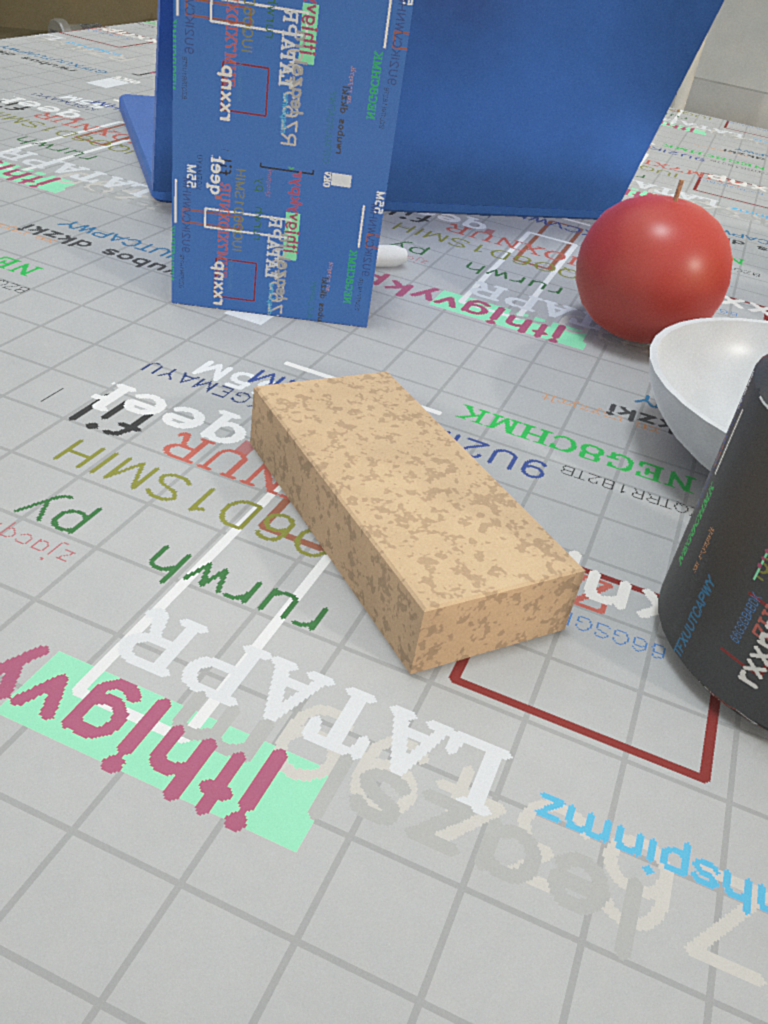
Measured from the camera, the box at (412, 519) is 27.9 centimeters away.
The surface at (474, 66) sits 53.5 centimeters from the camera.
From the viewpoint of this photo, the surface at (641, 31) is 54.5 centimeters away.
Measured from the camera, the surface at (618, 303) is 45.2 centimeters away.
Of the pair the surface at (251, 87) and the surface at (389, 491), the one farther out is the surface at (251, 87).
